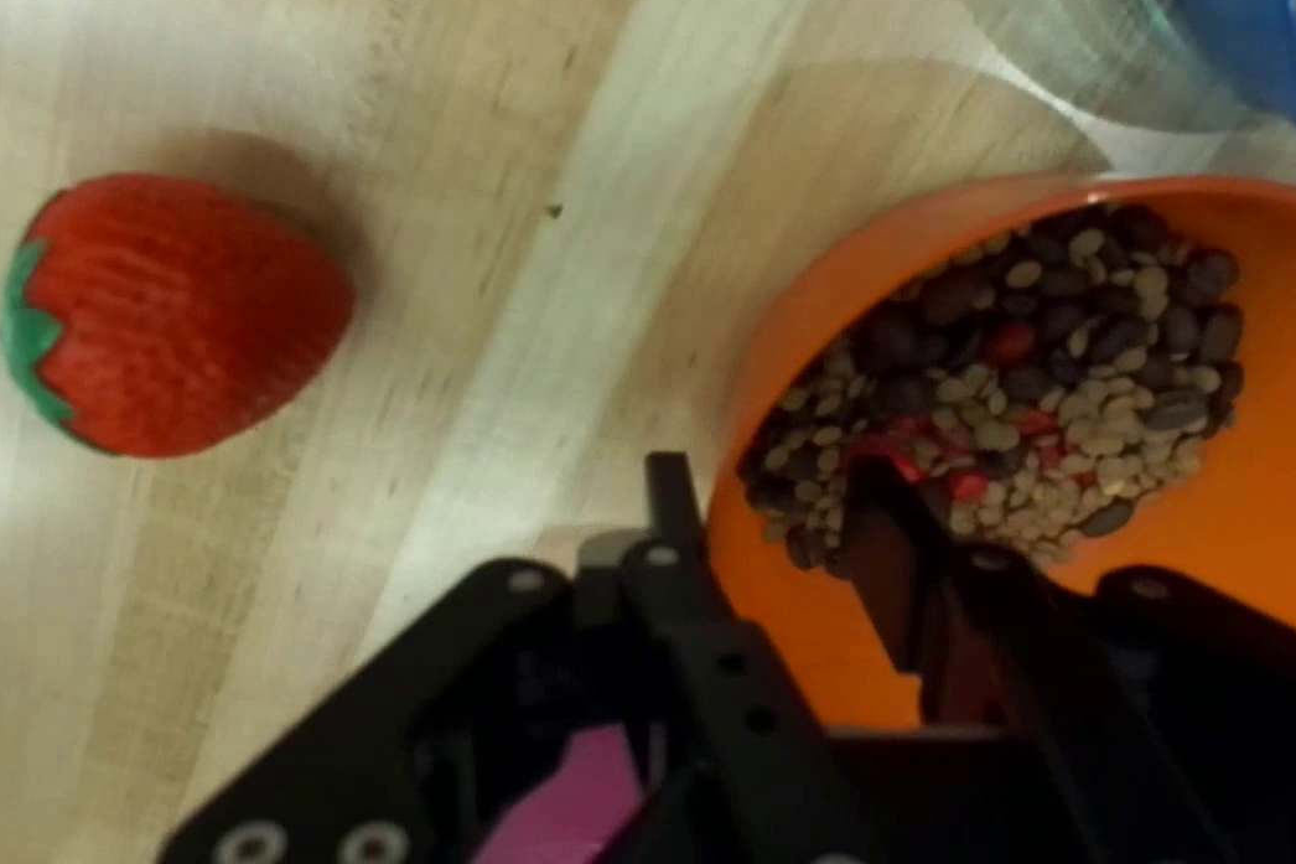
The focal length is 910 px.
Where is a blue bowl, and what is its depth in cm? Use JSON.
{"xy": [1244, 58], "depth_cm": 13.1}
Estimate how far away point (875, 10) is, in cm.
15.2
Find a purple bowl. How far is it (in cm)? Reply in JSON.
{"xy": [569, 801], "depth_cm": 18.5}
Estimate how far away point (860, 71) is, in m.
0.156
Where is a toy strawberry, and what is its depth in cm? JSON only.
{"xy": [179, 319], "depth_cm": 13.1}
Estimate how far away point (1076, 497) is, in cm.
19.1
